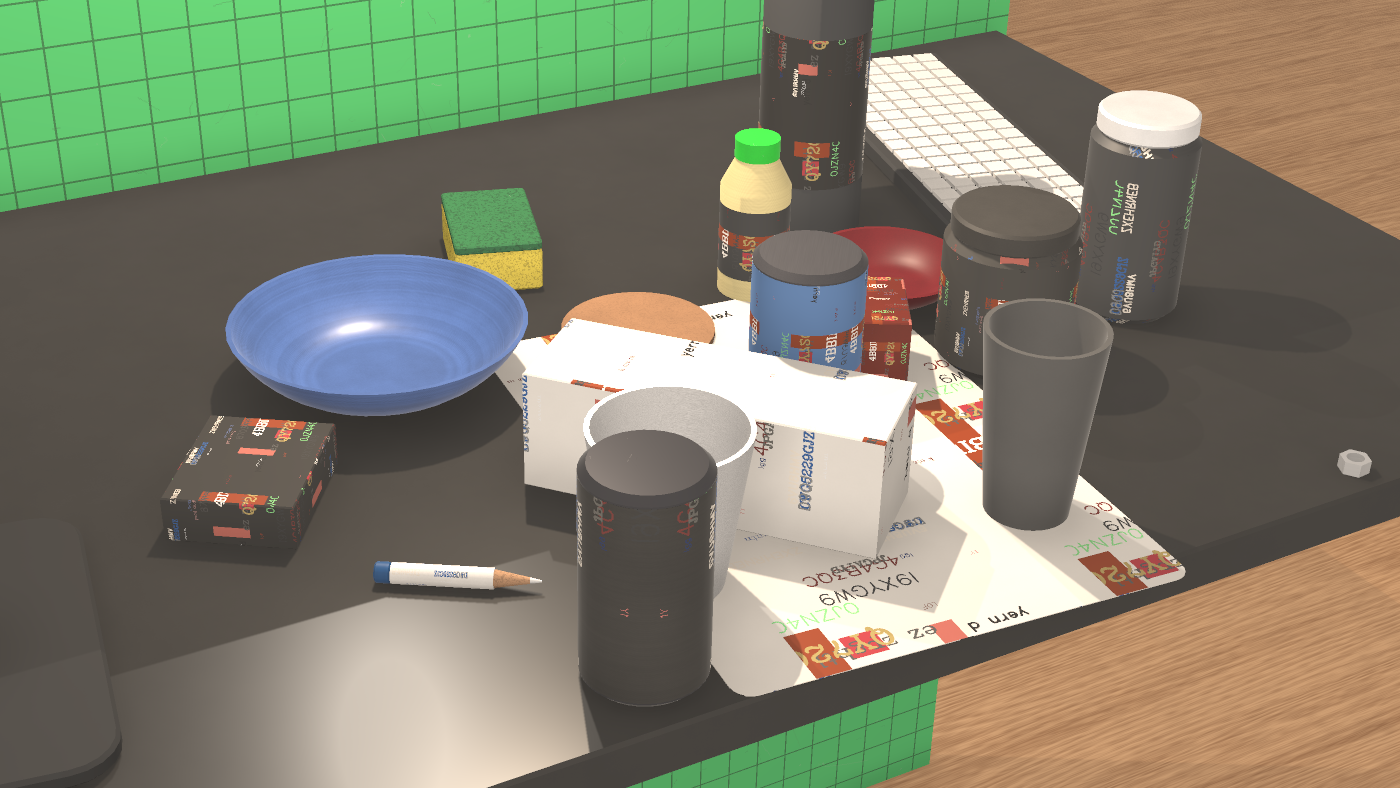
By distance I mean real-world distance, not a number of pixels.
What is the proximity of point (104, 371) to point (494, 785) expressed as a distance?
0.47 meters

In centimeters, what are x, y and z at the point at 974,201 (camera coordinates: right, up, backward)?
(17.1, 12.0, -124.4)

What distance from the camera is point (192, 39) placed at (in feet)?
4.75

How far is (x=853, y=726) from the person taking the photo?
2.16 metres

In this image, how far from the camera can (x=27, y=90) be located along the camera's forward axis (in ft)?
4.61

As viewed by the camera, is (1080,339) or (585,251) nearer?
(1080,339)

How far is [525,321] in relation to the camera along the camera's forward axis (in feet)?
4.01

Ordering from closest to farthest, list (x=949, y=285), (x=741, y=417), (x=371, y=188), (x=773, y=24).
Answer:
(x=741, y=417) < (x=949, y=285) < (x=773, y=24) < (x=371, y=188)

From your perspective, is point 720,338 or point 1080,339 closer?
point 1080,339

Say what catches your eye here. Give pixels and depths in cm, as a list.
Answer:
- nut [1354, 463]: 116.3 cm
- marker [446, 575]: 104.3 cm

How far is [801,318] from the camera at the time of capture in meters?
1.11

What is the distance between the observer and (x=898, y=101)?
1.61 meters

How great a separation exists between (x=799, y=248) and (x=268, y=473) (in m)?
0.32

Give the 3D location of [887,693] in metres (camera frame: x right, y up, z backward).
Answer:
(0.096, -0.154, -1.023)

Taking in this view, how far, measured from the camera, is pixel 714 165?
5.041ft

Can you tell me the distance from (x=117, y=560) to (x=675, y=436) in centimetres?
32.6

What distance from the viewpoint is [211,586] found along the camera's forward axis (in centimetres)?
104.6

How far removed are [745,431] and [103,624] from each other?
34.2 cm
